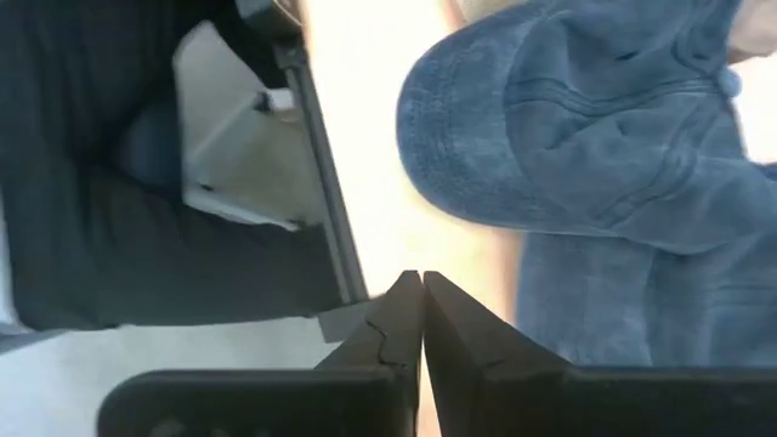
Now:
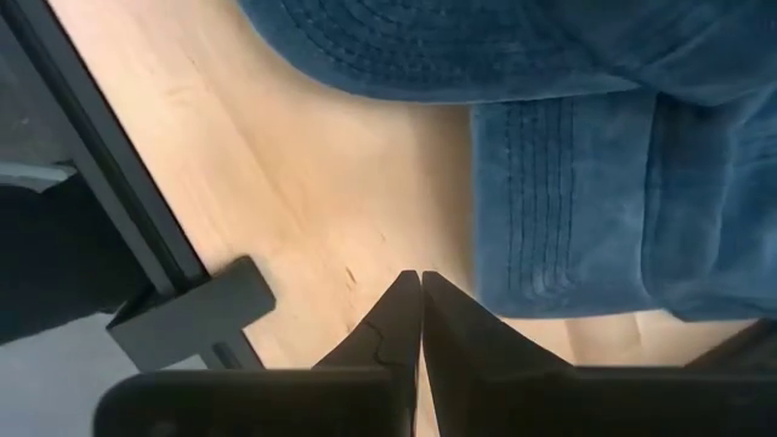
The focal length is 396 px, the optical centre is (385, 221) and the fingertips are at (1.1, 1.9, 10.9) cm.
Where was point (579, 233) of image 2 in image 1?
[592, 324]
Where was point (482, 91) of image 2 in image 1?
[526, 229]
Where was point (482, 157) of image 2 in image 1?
[525, 261]
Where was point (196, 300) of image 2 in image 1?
[356, 309]
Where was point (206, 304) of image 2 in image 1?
[359, 312]
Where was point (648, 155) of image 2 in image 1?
[647, 282]
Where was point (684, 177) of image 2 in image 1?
[669, 300]
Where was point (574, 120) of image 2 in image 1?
[588, 250]
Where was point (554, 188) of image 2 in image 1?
[572, 290]
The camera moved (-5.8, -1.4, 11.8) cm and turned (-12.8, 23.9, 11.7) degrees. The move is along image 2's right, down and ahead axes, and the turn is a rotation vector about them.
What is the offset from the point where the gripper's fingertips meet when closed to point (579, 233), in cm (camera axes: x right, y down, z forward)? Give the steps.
Match in image 1: (592, 324)
Lens distortion: small
Corrected for the turn = (592, 324) rotated by (12.8, -23.9, -11.7) degrees = (414, 204)
Parallax in x = 414 − 579 = -165 px
Pixels from centre = 414 − 385 = 29 px
Depth = (focal length × move right − pixels from centre × move ahead) ÷ parallax = (396 × (-5.8) − 29 × 11.8) ÷ (-165) = (-2296.8 − 342.2) ÷ (-165) = -2639 ÷ (-165) = 16.0 cm
Right of the camera = (x − centre x) × depth ÷ focal length = (579 − 385) × 16.0 ÷ 396 = 7.8 cm
Down from the camera = (y − centre y) × depth ÷ focal length = (233 − 221) × 16.0 ÷ 396 = 0.5 cm
Offset = (right, down, depth) − fingertips = (7.8, 0.5, 16.0) − (1.1, 1.9, 10.9) = (6.7, -1.4, 5.1) cm
Between the fingers? no
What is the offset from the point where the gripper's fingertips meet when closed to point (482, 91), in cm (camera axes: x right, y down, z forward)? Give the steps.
Match in image 1: (526, 229)
Lens distortion: small
Corrected for the turn = (526, 229) rotated by (12.8, -23.9, -11.7) degrees = (347, 129)
Parallax in x = 347 − 482 = -135 px
Pixels from centre = 347 − 385 = -38 px
Depth = (focal length × move right − pixels from centre × move ahead) ÷ parallax = (396 × (-5.8) − (-38) × 11.8) ÷ (-135) = (-2296.8 − (-448.4)) ÷ (-135) = -1848.4 ÷ (-135) = 13.7 cm
Right of the camera = (x − centre x) × depth ÷ focal length = (482 − 385) × 13.7 ÷ 396 = 3.4 cm
Down from the camera = (y − centre y) × depth ÷ focal length = (91 − 221) × 13.7 ÷ 396 = -4.5 cm
Offset = (right, down, depth) − fingertips = (3.4, -4.5, 13.7) − (1.1, 1.9, 10.9) = (2.3, -6.4, 2.8) cm
Between the fingers? no
